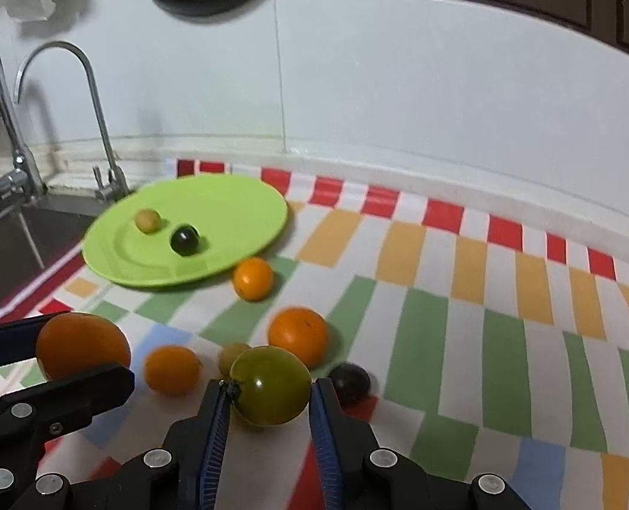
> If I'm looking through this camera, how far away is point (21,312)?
267 millimetres.
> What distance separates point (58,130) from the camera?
563 millimetres.
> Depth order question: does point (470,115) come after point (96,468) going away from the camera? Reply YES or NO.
YES.
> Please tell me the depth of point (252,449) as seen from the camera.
184 millimetres.
